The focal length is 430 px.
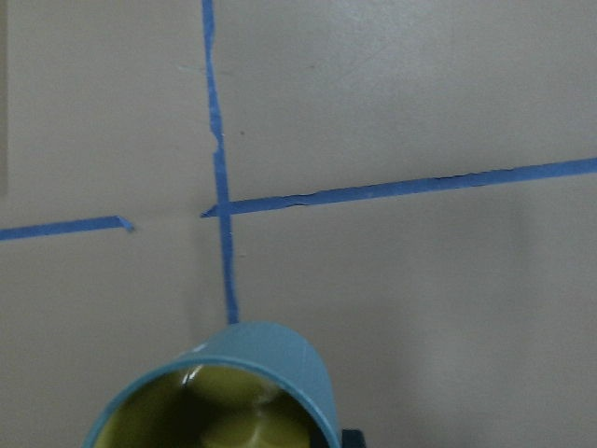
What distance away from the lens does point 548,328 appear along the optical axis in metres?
0.29

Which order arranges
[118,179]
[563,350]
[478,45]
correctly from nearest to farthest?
[563,350], [478,45], [118,179]

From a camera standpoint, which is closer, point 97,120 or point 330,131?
point 330,131

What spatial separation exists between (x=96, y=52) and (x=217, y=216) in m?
0.18

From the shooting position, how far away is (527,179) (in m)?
0.30

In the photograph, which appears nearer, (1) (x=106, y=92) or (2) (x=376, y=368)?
(2) (x=376, y=368)

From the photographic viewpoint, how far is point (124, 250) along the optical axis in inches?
13.69

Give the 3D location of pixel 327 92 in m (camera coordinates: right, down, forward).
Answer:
(0.021, -0.099, 0.328)

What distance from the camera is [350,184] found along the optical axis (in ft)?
1.05

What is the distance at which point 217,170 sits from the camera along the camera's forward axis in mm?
338

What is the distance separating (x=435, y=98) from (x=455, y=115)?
0.063ft

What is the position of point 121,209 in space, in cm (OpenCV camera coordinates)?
(-14.4, -1.1, 35.0)

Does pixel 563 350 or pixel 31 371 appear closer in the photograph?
pixel 563 350

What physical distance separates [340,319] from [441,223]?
0.332ft

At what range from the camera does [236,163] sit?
336 millimetres

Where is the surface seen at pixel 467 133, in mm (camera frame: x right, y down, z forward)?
(121, -64, 310)

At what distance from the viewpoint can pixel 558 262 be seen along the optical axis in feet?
0.97

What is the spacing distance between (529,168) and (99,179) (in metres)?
0.33

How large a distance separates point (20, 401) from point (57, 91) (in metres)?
0.26

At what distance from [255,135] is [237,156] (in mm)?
21

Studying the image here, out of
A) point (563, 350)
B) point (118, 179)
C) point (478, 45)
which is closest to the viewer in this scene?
point (563, 350)

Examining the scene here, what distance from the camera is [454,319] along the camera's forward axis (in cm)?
30.4

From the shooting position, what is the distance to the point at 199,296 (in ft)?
1.10
